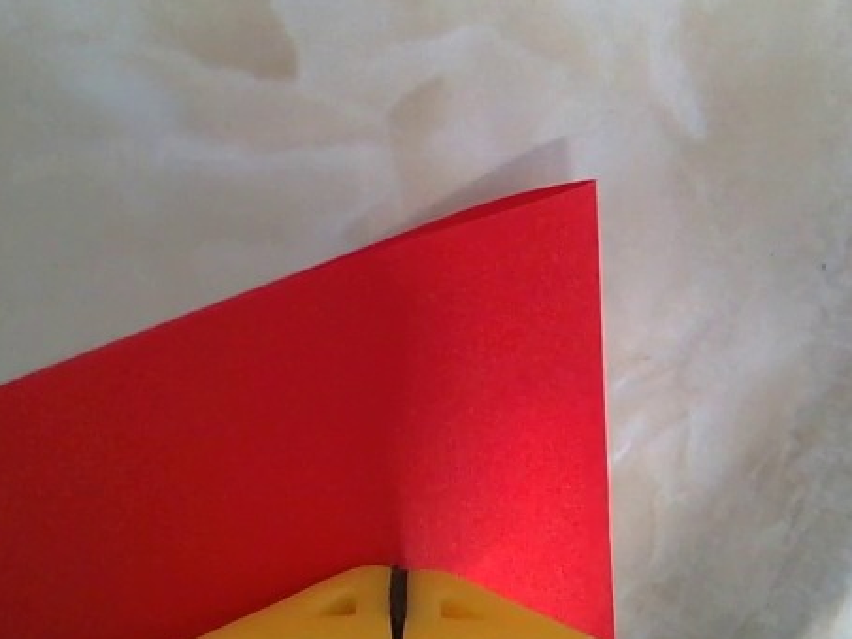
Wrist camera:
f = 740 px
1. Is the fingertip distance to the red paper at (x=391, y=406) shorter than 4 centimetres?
Yes
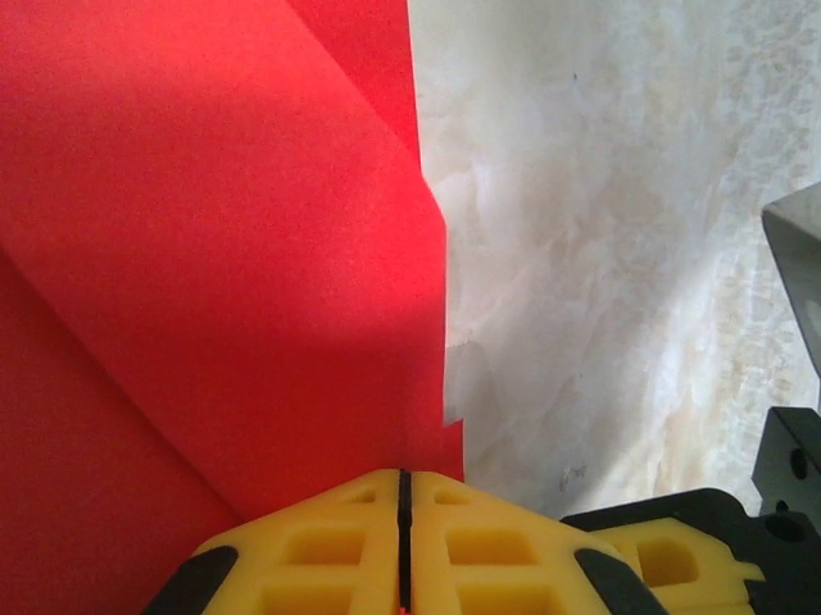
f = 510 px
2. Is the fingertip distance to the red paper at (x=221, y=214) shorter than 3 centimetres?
No
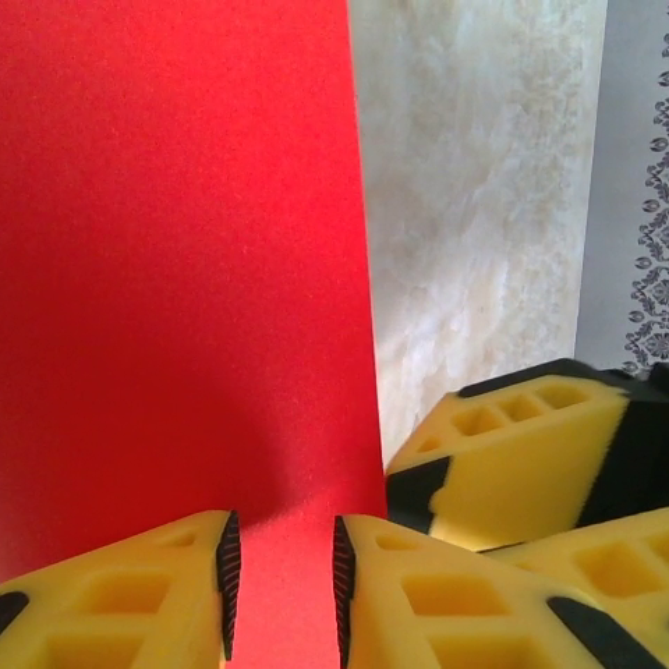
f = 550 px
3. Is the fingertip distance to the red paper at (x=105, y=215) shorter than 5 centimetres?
No
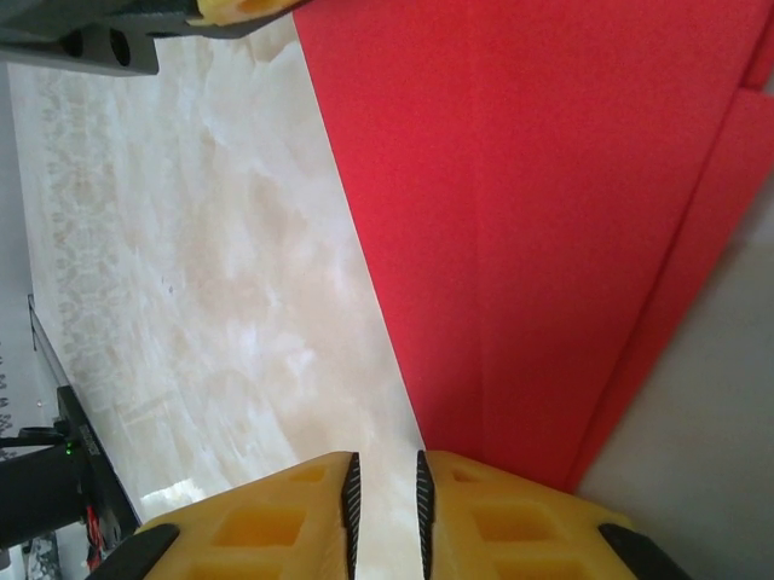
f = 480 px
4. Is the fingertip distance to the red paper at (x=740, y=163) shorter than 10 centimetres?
Yes
